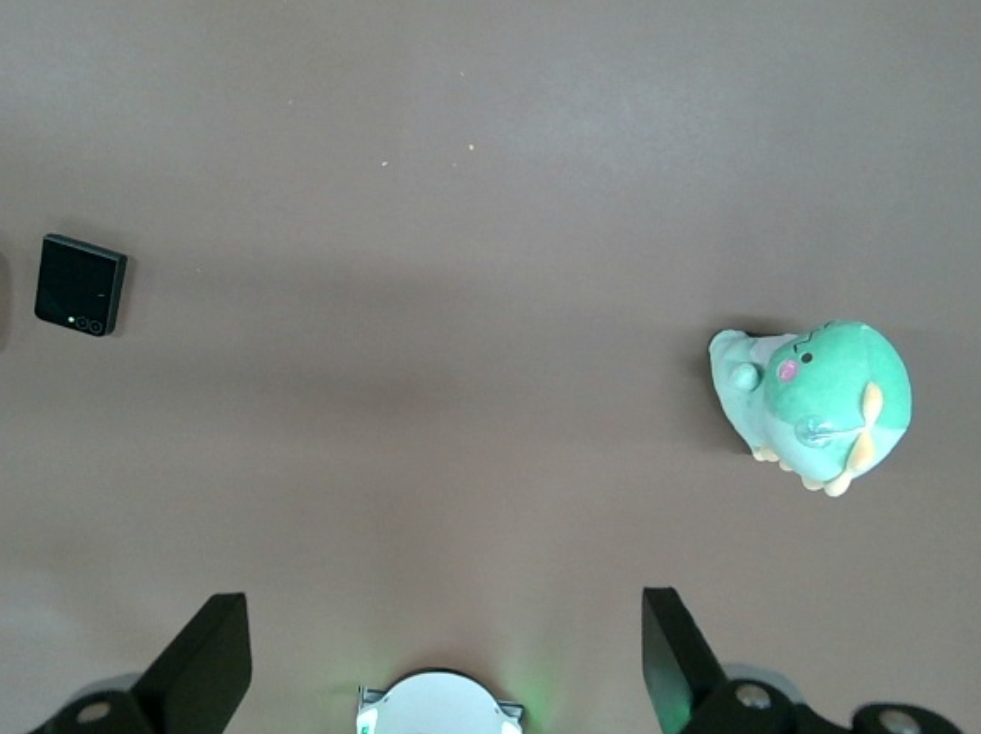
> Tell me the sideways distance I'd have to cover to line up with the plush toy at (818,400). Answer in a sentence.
The side offset from the fingertips to the plush toy at (818,400) works out to 25.4 cm right.
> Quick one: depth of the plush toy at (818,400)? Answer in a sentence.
The z-distance from the camera to the plush toy at (818,400) is 48.7 cm.
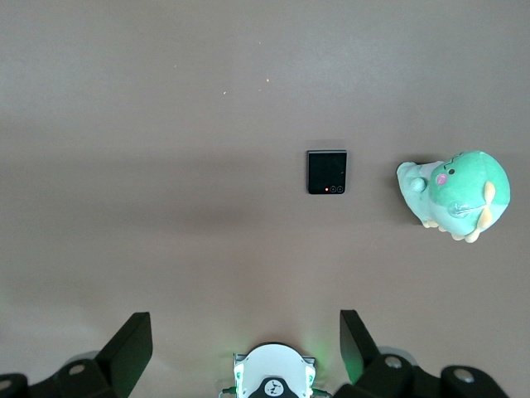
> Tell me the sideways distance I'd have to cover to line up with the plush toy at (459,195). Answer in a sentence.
The side offset from the fingertips to the plush toy at (459,195) works out to 28.4 cm right.
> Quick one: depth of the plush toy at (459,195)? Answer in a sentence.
The z-distance from the camera to the plush toy at (459,195) is 44.7 cm.
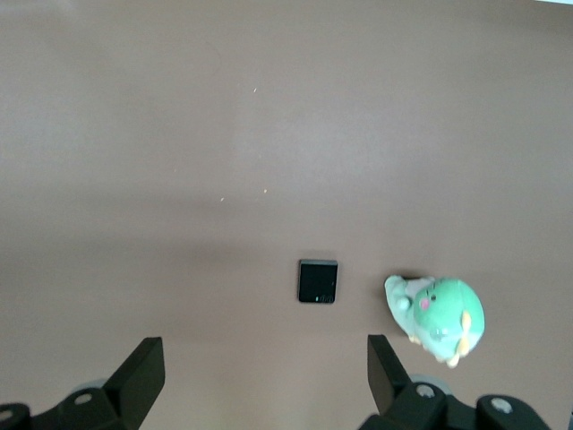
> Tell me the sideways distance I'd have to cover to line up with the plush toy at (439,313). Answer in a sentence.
The side offset from the fingertips to the plush toy at (439,313) works out to 24.1 cm right.
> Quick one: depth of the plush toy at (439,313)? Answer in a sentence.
The z-distance from the camera to the plush toy at (439,313) is 52.1 cm.
